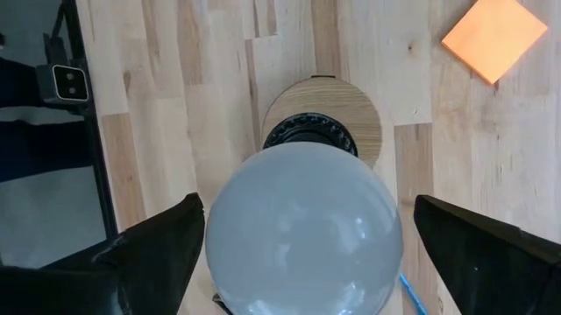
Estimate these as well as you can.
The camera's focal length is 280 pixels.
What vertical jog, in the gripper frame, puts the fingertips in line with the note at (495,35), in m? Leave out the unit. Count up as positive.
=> +0.075
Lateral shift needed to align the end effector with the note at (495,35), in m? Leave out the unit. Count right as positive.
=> +0.218
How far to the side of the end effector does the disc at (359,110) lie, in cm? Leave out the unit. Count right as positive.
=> +7.1
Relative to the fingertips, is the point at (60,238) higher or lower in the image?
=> Lower
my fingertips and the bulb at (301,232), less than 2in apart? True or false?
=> True
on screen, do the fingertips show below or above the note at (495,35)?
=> Below
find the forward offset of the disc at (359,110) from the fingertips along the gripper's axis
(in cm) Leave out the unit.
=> 22.1
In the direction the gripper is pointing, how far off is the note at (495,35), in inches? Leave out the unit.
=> 9.5
